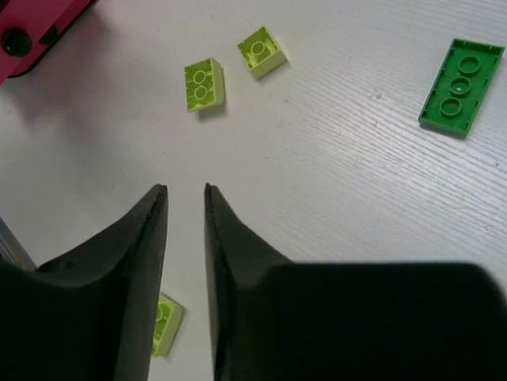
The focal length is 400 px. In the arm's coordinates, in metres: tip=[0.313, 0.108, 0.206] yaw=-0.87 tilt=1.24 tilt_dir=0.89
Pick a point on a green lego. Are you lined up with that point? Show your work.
Green lego: at (471, 63)
Where the gripper would land if lowered straight down: (314, 236)
Error right in the picture ≈ 0.122 m
Error up in the picture ≈ 0.113 m
Picture right, in the arm's axes = (cos(yaw), sin(yaw)) = (cos(-0.87), sin(-0.87)) = (0.645, -0.764)
Picture up, in the arm's axes = (-sin(yaw), cos(yaw)) = (0.764, 0.645)
Move = error right × picture right + error up × picture up = 0.122 × (0.645, -0.764) + 0.113 × (0.764, 0.645) = (0.165, -0.020) m
New position = tip + move = (0.313, 0.108) + (0.165, -0.020) = (0.478, 0.088) m
Distance to move = √(0.165² + (-0.020)²) = 0.166 m
Lined up (within 0.02 m)? 0.166 ≥ 0.02, so no
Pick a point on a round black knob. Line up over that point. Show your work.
Round black knob: at (16, 43)
Where the gripper would land if lowered straight down: (314, 236)
Error right in the picture ≈ -0.264 m
Error up in the picture ≈ 0.197 m
Picture right, in the arm's axes = (cos(yaw), sin(yaw)) = (cos(-0.87), sin(-0.87)) = (0.645, -0.764)
Picture up, in the arm's axes = (-sin(yaw), cos(yaw)) = (0.764, 0.645)
Move = error right × picture right + error up × picture up = -0.264 × (0.645, -0.764) + 0.197 × (0.764, 0.645) = (-0.020, 0.329) m
New position = tip + move = (0.313, 0.108) + (-0.020, 0.329) = (0.293, 0.437) m
Distance to move = √((-0.020)² + 0.329²) = 0.330 m
Lined up already (within 0.02 m)? 0.330 ≥ 0.02, so no
